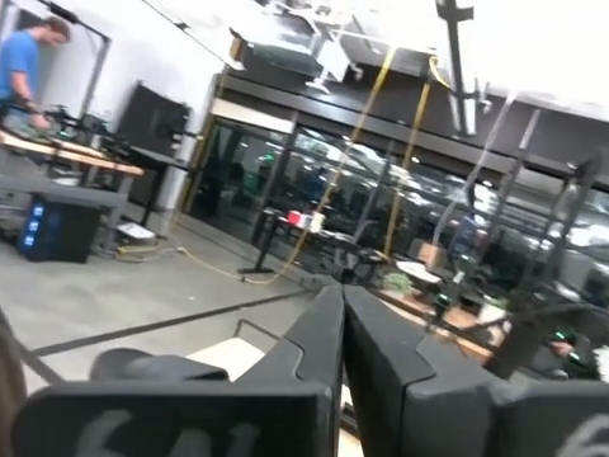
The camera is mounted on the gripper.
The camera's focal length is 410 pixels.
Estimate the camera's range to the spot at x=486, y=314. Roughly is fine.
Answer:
Roughly 254 cm from the viewpoint.
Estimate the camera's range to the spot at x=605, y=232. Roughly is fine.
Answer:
Roughly 426 cm from the viewpoint.
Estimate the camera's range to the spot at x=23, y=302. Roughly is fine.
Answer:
Roughly 249 cm from the viewpoint.
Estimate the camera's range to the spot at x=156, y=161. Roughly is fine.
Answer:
Roughly 454 cm from the viewpoint.
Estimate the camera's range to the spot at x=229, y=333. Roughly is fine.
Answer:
Roughly 322 cm from the viewpoint.
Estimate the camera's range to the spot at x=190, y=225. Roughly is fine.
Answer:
Roughly 604 cm from the viewpoint.
